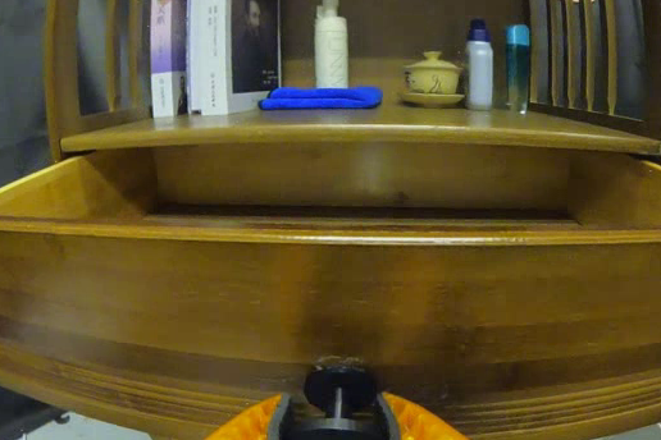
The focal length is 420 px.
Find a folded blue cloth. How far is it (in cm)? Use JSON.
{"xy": [322, 97], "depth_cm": 47.6}
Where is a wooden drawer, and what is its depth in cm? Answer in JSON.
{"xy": [360, 312], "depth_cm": 14.0}
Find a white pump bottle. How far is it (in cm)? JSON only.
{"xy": [331, 37], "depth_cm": 48.6}
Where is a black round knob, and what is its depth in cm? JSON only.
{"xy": [337, 434], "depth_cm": 11.5}
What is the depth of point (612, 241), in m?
0.123
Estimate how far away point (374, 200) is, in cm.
45.2
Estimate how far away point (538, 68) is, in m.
0.515
